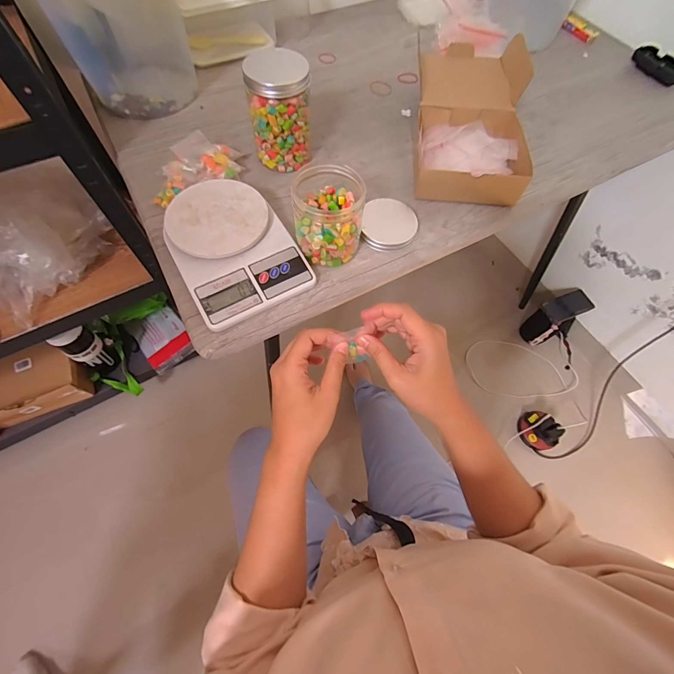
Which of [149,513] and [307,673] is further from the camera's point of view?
[149,513]

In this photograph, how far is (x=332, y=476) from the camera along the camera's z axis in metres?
1.109

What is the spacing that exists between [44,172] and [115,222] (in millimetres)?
390

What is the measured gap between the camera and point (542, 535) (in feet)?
0.998

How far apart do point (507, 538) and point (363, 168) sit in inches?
21.31

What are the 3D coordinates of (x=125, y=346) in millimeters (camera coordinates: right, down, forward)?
(-681, 30, 1102)

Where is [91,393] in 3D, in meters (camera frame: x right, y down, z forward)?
(-0.740, 0.171, 1.031)

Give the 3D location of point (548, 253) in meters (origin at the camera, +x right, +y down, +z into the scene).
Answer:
(0.721, -0.285, 1.163)

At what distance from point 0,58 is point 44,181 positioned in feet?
1.587

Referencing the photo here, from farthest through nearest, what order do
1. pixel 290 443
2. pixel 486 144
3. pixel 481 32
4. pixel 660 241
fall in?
pixel 660 241
pixel 481 32
pixel 486 144
pixel 290 443

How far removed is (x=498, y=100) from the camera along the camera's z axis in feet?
1.848

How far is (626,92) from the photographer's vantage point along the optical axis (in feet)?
2.244

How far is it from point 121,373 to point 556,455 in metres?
1.407

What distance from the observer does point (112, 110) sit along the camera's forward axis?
599 millimetres

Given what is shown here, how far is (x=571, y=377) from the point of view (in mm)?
1228

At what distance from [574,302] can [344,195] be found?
3.696 feet

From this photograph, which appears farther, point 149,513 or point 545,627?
point 149,513

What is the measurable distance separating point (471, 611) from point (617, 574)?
0.109 meters

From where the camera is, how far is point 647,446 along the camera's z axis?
120.0 centimetres

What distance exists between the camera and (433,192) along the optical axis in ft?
1.728

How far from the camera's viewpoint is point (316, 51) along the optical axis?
714mm

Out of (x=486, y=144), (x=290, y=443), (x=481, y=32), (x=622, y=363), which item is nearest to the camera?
(x=290, y=443)

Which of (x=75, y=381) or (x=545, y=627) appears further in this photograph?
(x=75, y=381)
